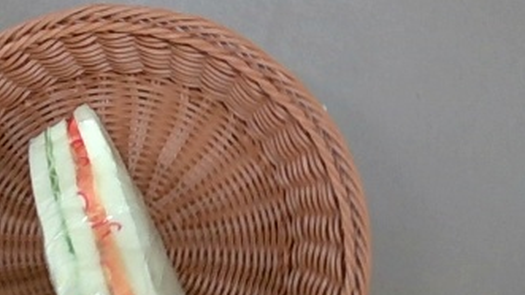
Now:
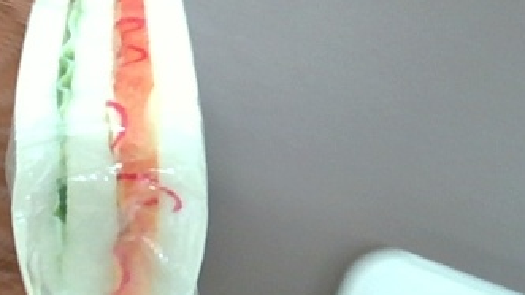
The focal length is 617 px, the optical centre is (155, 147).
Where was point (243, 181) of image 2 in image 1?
[458, 254]
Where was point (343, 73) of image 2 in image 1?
out of view
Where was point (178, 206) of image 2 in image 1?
moved
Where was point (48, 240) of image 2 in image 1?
moved
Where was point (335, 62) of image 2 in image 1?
out of view
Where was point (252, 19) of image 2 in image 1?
[460, 92]
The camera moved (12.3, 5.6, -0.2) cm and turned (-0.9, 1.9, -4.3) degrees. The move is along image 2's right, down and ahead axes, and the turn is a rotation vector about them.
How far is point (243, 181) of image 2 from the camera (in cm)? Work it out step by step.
Same point in image 1: (458, 254)
Lens distortion: small
Without the rotation = (458, 254) rotated by (0.9, -1.9, 4.3) degrees = (424, 264)
Parallax in x = 424 - 243 = 181 px
Pixels from centre = 424 - 155 = 269 px
Depth = (focal length * move right - pixels from centre * move ahead) / parallax = (617 * 12.3 - 269 * (-0.2)) / 181 = (7589.1 - (-53.8)) / 181 = 7642.9 / 181 = 42.2 cm
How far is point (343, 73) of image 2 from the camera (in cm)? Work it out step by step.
Same point in image 1: out of view, so can't triangulate
Depth by eye ~ 41.2 cm
